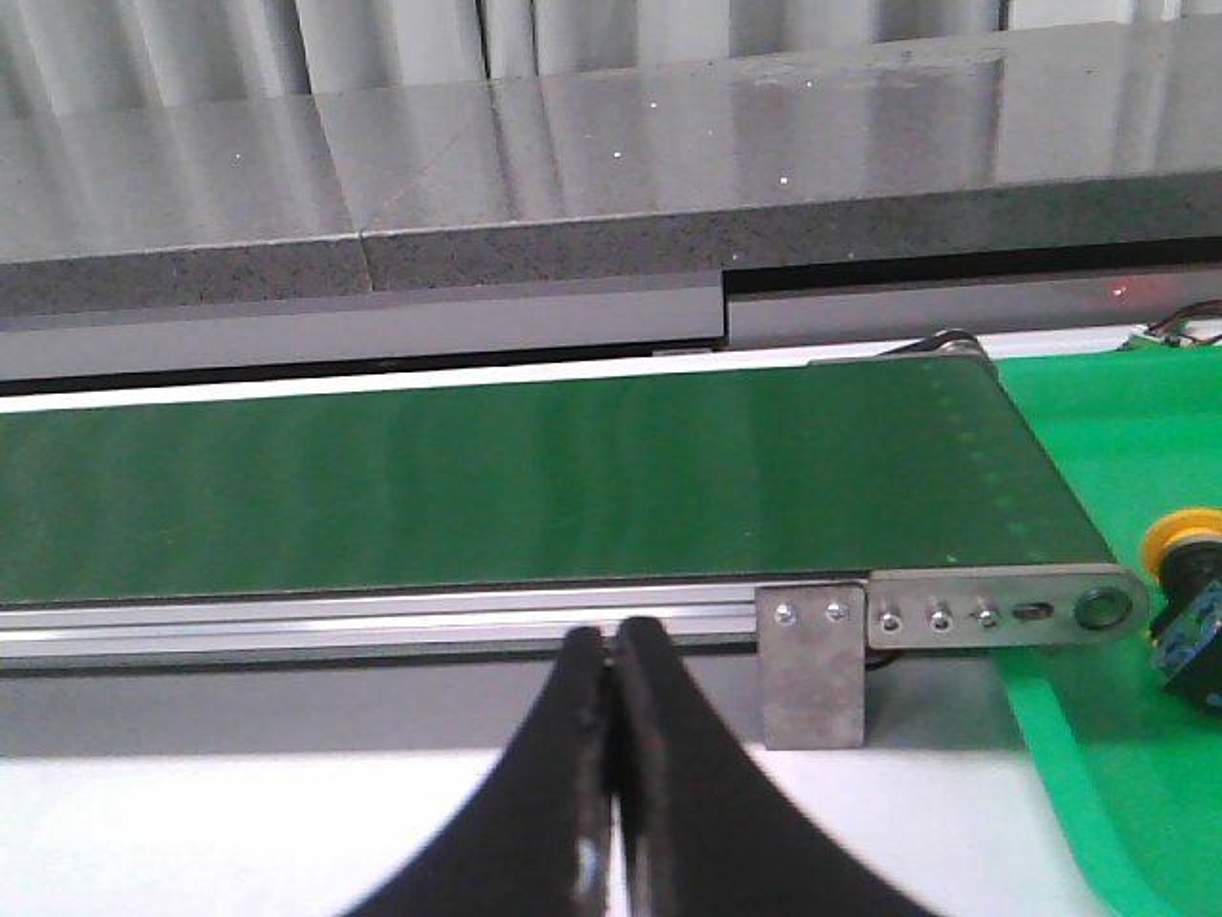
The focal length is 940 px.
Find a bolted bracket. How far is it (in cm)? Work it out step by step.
Position in the image: (808, 625)
Opposite edges: (760, 664), (863, 664)
Apparent span = 863 - 760 = 103 px
Physical span: about 3.3 cm
Distance from the camera = focal length * physical span / apparent span = 940 * 3.3 / 103 = 30.1 cm
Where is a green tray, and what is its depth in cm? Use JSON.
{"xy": [1127, 421], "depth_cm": 48.0}
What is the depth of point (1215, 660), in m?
0.298
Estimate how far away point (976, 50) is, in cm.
97.3
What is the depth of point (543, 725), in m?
0.088
